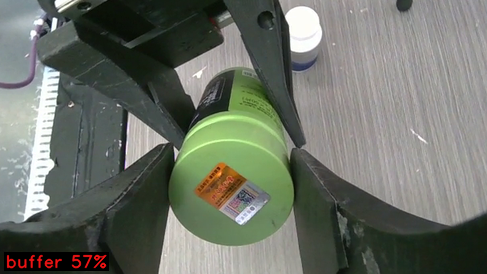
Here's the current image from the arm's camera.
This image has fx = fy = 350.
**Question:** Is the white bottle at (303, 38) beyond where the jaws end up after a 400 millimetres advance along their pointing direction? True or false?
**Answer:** false

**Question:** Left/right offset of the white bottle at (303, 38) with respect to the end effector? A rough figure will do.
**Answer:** Something like 78 millimetres right.

